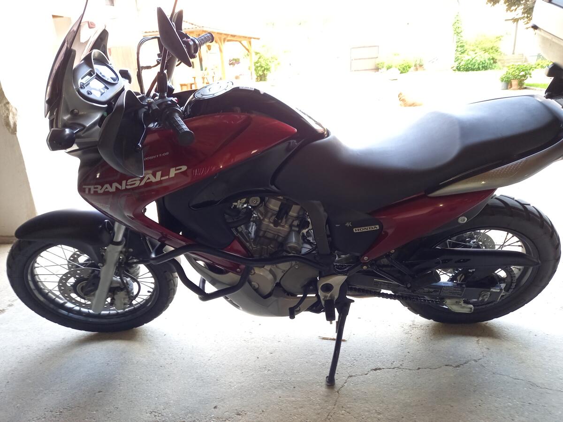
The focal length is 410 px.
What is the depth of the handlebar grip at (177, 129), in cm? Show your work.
Edge pixels: (168, 110), (190, 144)
Real size: about 9.5 cm
Size in the image = sqrt((190 - 168)^2 + (144 - 110)^2) = 40 px
Distance = focal length * real size / size in the image = 410 * 9.5 / 40 = 97.4 cm
